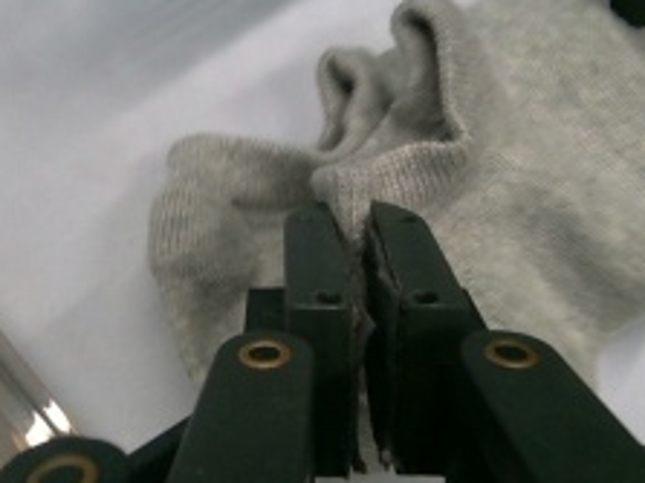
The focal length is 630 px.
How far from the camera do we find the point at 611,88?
0.548 ft

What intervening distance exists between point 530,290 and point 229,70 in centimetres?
8.5

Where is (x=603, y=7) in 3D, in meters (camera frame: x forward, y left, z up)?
(0.175, -0.077, 0.065)

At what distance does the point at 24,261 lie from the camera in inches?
4.72

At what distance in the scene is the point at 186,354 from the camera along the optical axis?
0.359 feet

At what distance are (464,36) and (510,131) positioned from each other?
0.082ft

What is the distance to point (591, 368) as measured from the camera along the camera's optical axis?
12.4 centimetres

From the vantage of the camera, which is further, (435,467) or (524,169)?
(524,169)

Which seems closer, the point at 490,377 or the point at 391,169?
the point at 490,377

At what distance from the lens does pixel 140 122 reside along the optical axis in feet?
0.457

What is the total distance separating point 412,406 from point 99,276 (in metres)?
0.073

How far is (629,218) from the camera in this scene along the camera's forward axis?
0.470 feet

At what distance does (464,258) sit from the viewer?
0.410 ft

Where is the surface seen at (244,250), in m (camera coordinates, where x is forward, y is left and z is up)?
(0.113, 0.014, -0.002)

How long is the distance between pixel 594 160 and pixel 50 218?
4.91 inches

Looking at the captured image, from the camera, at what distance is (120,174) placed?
0.133m

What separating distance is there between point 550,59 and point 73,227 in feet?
0.411

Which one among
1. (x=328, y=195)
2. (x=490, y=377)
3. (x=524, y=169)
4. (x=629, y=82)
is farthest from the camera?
(x=629, y=82)

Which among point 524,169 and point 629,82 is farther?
point 629,82

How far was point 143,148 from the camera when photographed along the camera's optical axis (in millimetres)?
137

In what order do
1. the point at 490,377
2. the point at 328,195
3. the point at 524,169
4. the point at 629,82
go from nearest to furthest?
1. the point at 490,377
2. the point at 328,195
3. the point at 524,169
4. the point at 629,82

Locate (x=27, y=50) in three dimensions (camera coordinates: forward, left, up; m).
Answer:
(0.141, 0.069, 0.045)
